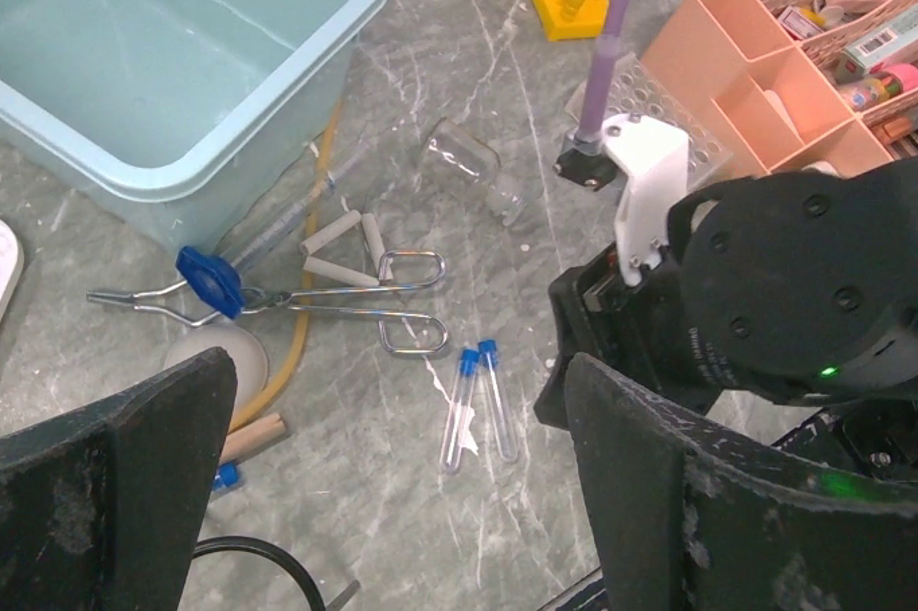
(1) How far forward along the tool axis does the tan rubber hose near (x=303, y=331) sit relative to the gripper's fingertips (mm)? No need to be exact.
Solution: around 150 mm
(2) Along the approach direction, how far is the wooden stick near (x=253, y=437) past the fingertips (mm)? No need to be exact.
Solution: around 76 mm
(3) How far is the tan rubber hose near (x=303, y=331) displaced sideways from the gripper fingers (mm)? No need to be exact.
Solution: left by 77 mm
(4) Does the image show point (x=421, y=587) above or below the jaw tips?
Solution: below
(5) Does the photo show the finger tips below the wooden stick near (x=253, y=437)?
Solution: no
